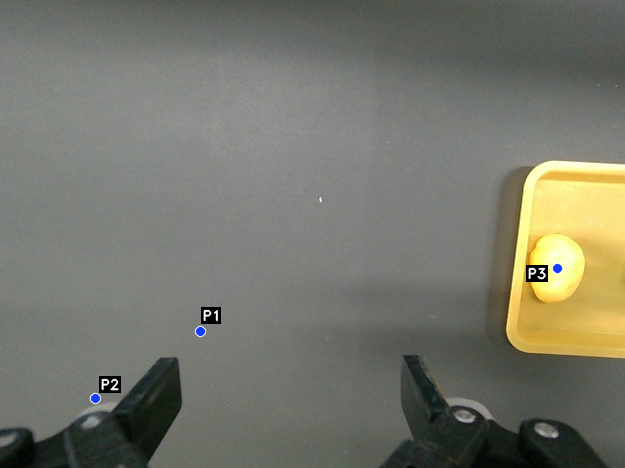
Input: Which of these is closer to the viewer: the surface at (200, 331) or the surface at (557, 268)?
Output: surface at (557, 268)
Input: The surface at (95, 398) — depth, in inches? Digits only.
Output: 22.8
